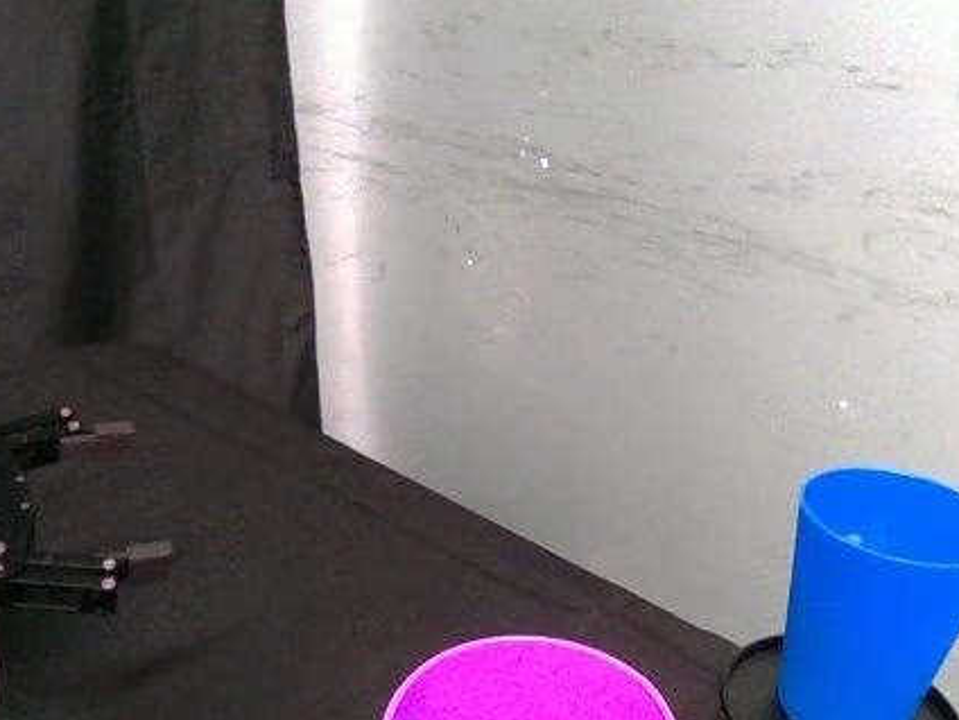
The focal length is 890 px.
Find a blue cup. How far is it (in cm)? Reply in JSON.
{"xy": [876, 632], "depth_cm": 27.4}
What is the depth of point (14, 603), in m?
0.367
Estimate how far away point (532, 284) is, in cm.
89.1
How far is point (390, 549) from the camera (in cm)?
57.1
